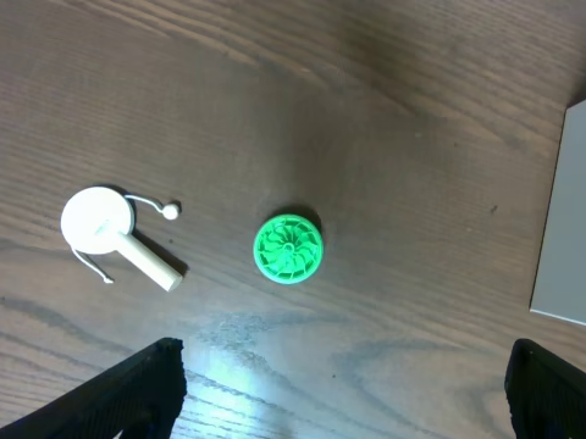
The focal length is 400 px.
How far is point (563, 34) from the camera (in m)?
0.364
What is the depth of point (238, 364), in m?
0.311
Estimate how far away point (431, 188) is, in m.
0.339
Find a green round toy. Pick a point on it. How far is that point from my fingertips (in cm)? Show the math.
Where the fingertips would meet: at (335, 360), depth ≈ 9.5 cm
Green round toy: at (289, 243), depth ≈ 29.7 cm
Ahead = object depth − fingertip depth = 29.7 − 9.5 = 20.2 cm
Right of the fingertips ≈ -3.6 cm
Down from the fingertips ≈ -1.7 cm
Total distance = √(ahead² + right² + down²) = √(20.2² + (-3.6)² + (-1.7)²) = 20.6 cm
